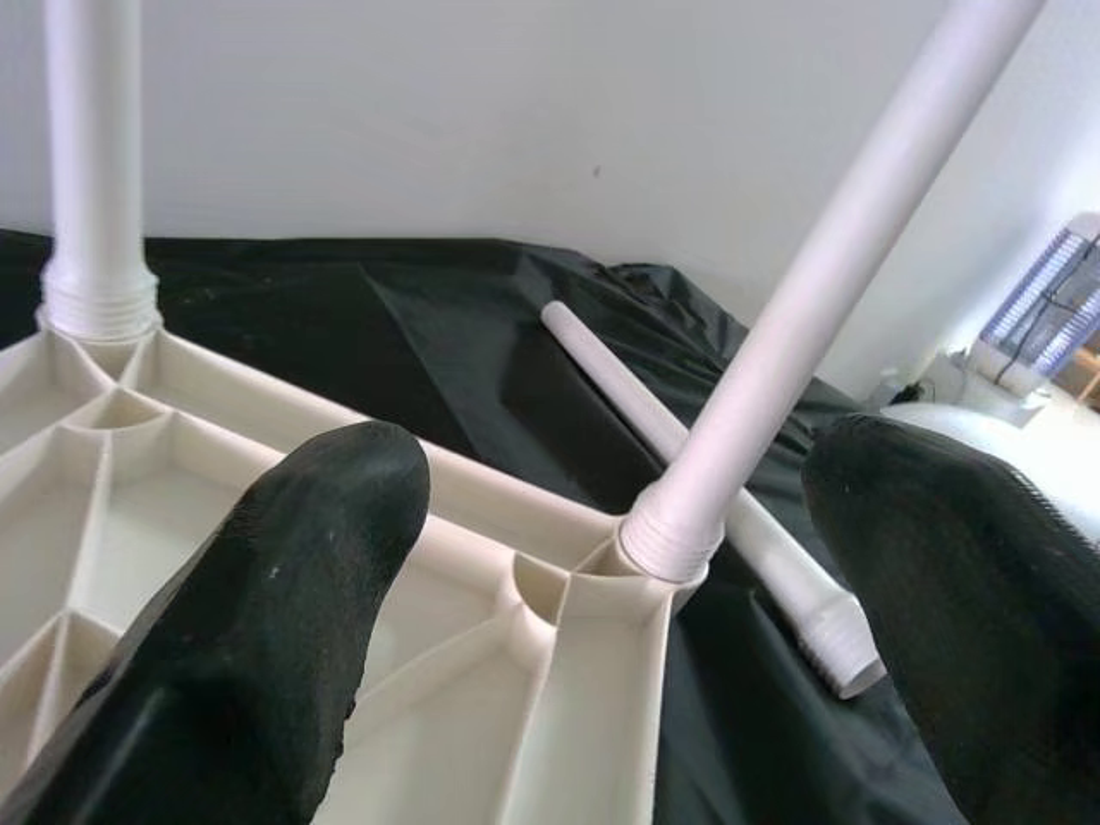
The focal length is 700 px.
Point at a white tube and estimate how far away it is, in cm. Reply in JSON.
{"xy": [671, 533], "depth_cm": 33.6}
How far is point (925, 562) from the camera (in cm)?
7.4
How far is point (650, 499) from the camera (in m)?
0.34
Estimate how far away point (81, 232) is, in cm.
30.6
